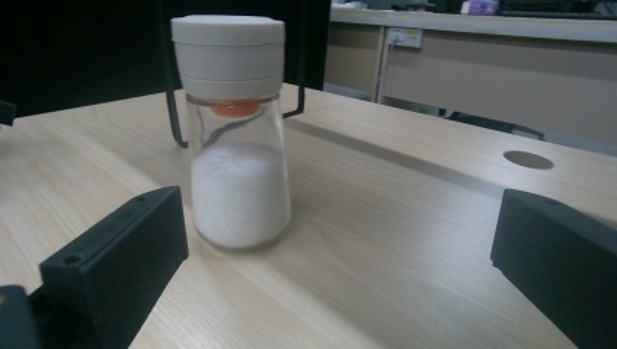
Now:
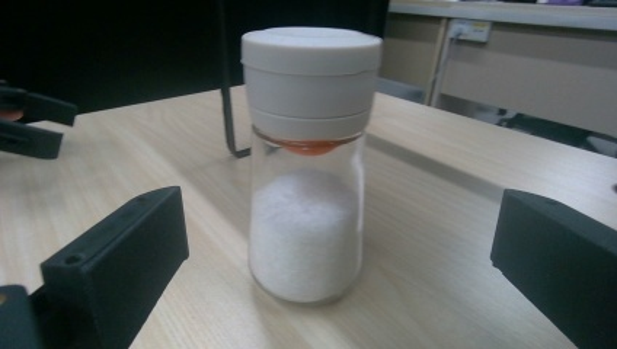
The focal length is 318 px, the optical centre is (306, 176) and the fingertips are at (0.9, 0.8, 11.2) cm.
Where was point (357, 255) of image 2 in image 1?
[285, 204]
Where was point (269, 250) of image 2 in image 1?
[208, 201]
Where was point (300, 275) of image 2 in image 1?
[235, 220]
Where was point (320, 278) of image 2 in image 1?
[253, 222]
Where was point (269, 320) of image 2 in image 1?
[213, 265]
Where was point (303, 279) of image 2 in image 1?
[238, 224]
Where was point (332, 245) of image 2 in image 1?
[260, 191]
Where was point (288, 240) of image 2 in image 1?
[222, 189]
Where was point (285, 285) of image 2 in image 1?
[224, 231]
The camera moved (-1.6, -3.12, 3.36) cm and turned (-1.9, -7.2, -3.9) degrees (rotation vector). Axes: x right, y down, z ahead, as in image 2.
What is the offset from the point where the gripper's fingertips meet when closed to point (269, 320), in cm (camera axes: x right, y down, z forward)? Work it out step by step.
Same point in image 1: (213, 265)
Lens distortion: small
Corrected for the turn = (213, 265) rotated by (1.9, 7.2, 3.9) degrees = (250, 246)
Disparity in y = 246 - 320 = -74 px
Pixels from centre = 246 - 176 = 70 px
Depth = (focal length * move down - pixels from centre * move ahead) / disparity = (318 * (-3.12) - 70 * 3.36) / (-74) = (-992.16 - 235.2) / (-74) = -1227.36 / (-74) = 16.6 cm
Right of the camera = (x - centre x) * depth / focal length = (269 - 306) * 16.6 / 318 = -1.9 cm
Down from the camera = (y - centre y) * depth / focal length = (320 - 176) * 16.6 / 318 = 7.5 cm
Offset = (right, down, depth) - fingertips = (-1.9, 7.5, 16.6) - (0.9, 0.8, 11.2) = (-2.8, 6.7, 5.4) cm
Between the fingers? no
